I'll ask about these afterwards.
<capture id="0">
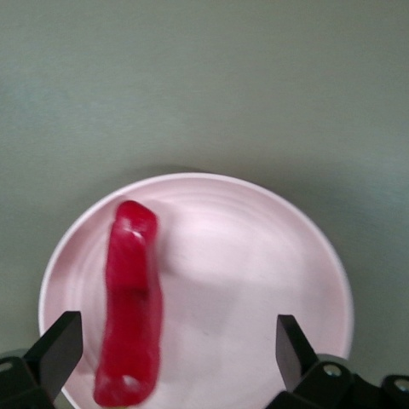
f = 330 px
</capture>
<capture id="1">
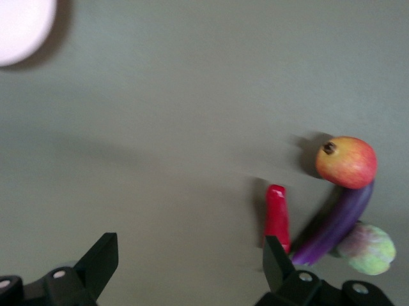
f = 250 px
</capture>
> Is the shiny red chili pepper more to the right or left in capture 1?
right
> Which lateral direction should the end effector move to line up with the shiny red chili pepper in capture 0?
left
